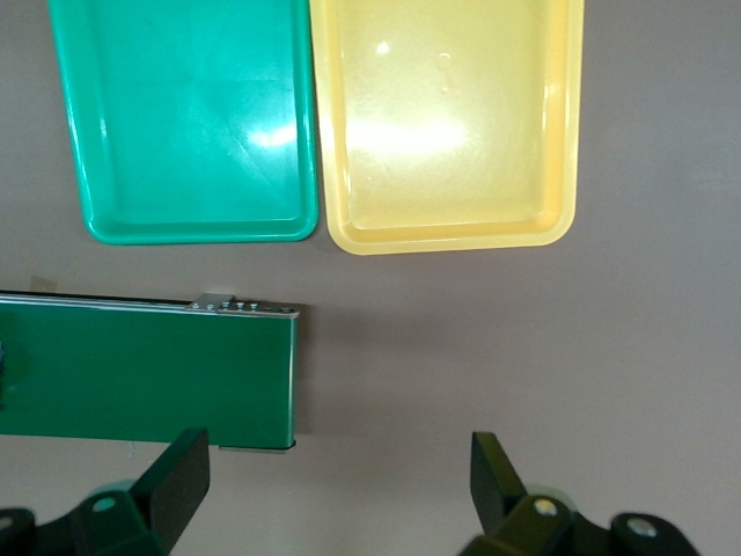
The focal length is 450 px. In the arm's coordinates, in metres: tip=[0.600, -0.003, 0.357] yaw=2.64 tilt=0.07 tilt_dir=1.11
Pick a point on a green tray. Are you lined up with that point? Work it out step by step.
Green tray: pixel (191, 115)
Spot straight below the gripper: (360, 274)
Gap right in the image ≈ -0.178 m
Gap up in the image ≈ 0.177 m
Image right, in the arm's axes = (cos(yaw), sin(yaw)) = (cos(2.64), sin(2.64)) = (-0.877, 0.481)
Image up, in the arm's axes = (-sin(yaw), cos(yaw)) = (-0.481, -0.877)
Move = gap right × image right + gap up × image up = -0.178 × (-0.877, 0.481) + 0.177 × (-0.481, -0.877) = (0.071, -0.241) m
Target = tip + move = (0.600, -0.003) + (0.071, -0.241) = (0.671, -0.244) m
Distance to move = √(0.071² + (-0.241)²) = 0.251 m
Lined up (within 0.02 m)? 0.251 ≥ 0.02, so no
